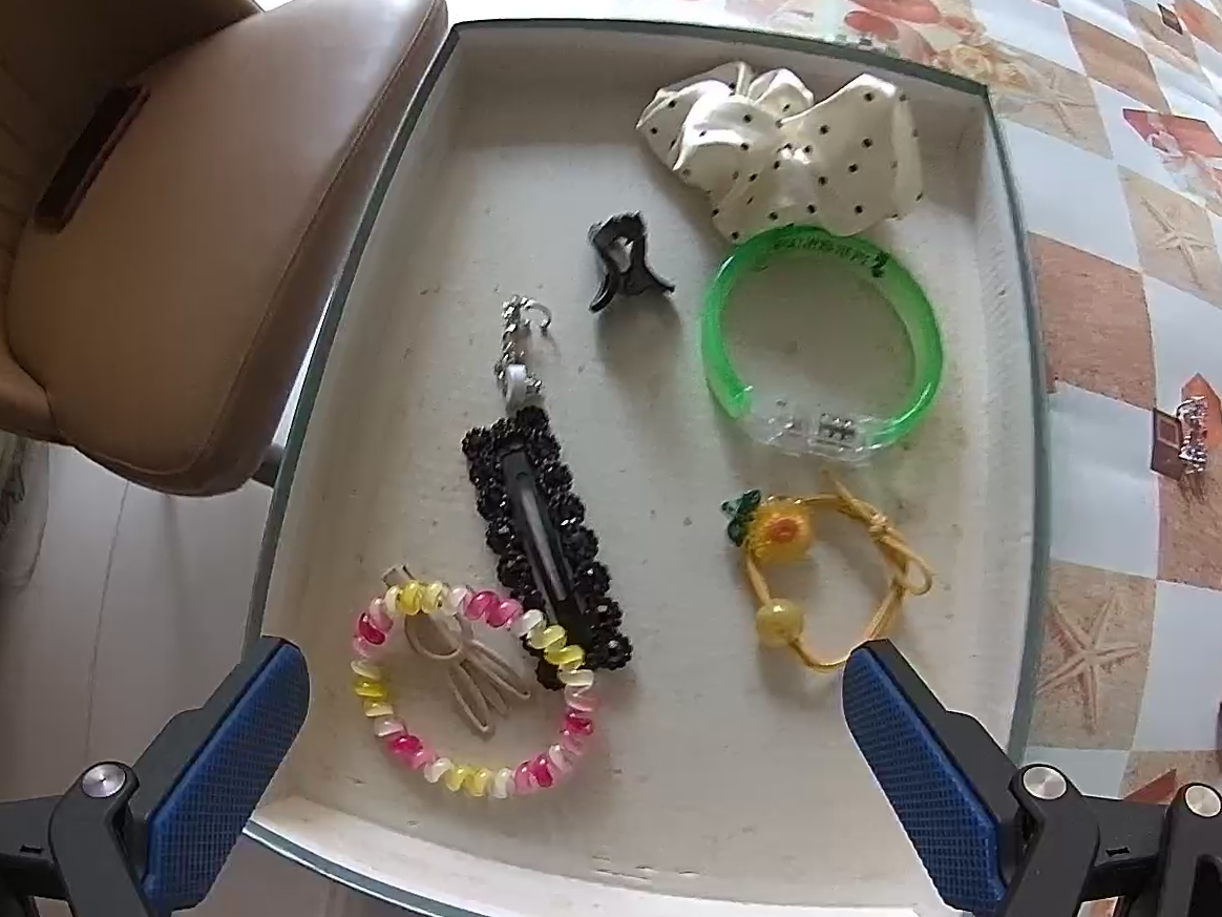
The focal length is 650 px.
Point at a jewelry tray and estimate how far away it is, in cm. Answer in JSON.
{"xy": [722, 827], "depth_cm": 16.1}
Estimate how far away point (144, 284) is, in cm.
40.0
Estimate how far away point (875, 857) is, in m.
0.153
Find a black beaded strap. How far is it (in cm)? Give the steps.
Location: (553, 571)
Opposite edges: (499, 420), (577, 643)
Size in the image = sqrt((577 - 499)**2 + (643 - 420)**2) = 236 px
Physical size ~ 6.9 cm
Distance from the camera = focal length * physical size / size in the image = 650 * 6.9 / 236 = 19.0 cm
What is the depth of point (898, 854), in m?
0.152
